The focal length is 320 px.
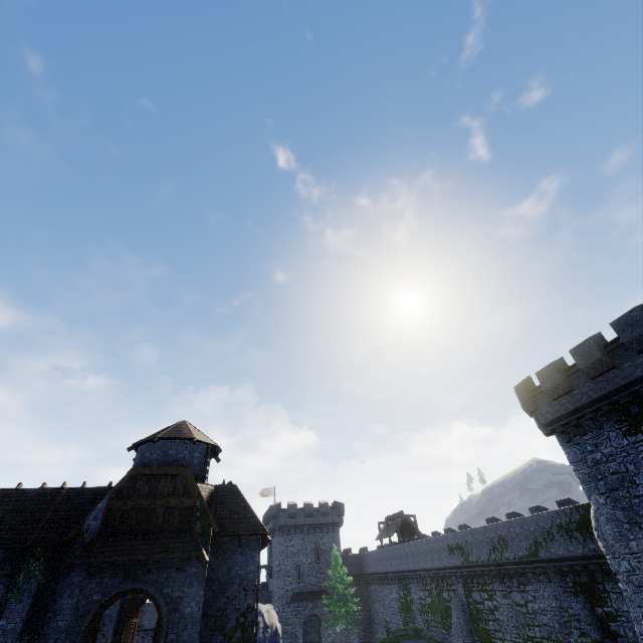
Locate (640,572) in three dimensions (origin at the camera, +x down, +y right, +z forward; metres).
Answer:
(11.25, 14.32, 14.43)

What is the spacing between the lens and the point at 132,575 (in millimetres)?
15391

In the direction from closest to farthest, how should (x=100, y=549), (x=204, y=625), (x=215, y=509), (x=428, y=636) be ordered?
(x=100, y=549)
(x=204, y=625)
(x=215, y=509)
(x=428, y=636)

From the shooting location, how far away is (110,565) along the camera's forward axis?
1541cm

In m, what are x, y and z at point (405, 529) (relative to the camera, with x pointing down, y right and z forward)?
(29.28, 11.78, 45.16)

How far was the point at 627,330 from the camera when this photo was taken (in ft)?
50.8

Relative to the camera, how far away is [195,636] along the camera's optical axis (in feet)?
48.0

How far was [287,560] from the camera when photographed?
151 feet

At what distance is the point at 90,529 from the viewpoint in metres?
16.0

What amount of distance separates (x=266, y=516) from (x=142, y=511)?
136 ft

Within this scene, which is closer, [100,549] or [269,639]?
[100,549]

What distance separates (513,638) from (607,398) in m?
21.2

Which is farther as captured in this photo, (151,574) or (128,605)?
(128,605)

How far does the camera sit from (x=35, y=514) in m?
18.5

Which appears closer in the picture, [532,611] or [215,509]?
[215,509]

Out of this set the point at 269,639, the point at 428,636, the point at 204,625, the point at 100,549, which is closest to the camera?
the point at 100,549

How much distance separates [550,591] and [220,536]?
22.4 m

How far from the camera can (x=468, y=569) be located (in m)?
28.6

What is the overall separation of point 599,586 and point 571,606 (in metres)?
2.23

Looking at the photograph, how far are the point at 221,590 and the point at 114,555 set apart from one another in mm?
6524

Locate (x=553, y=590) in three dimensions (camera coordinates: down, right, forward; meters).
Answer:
(18.12, 15.61, 21.67)

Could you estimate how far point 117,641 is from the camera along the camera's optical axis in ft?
69.9

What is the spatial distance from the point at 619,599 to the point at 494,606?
11209 mm
